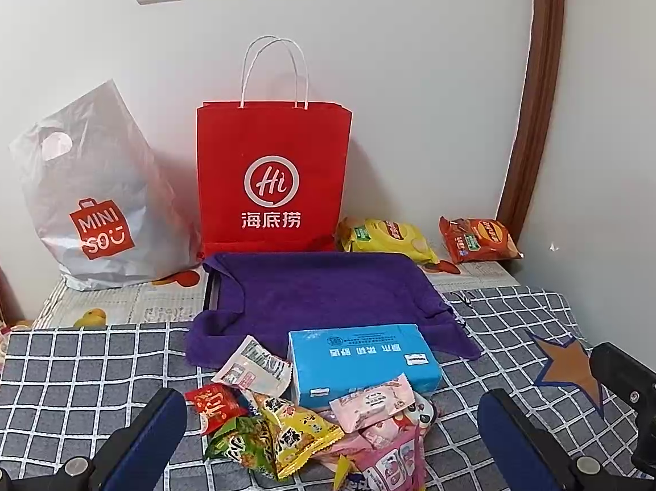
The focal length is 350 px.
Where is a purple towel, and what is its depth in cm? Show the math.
Pixel: (271, 295)
Edge pixels: (203, 311), (444, 302)
Size in pixels = sqrt((444 - 203)^2 + (311 - 302)^2) = 241 px
Actual size: about 33.3 cm
Distance = focal length * actual size / size in pixels = 350 * 33.3 / 241 = 48.4 cm
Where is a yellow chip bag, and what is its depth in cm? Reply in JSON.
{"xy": [359, 236], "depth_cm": 63.0}
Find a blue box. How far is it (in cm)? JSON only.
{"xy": [337, 362], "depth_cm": 35.1}
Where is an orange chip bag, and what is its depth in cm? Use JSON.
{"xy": [470, 238], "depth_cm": 70.5}
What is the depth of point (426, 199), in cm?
74.6
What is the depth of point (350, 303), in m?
0.526
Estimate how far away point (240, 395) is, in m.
0.350
